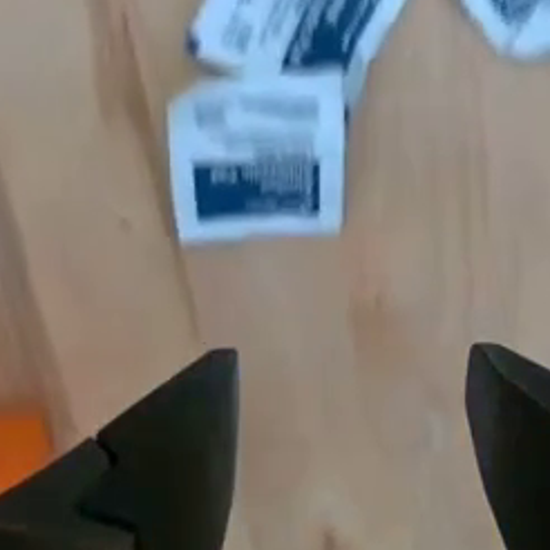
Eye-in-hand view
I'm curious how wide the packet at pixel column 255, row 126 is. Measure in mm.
50
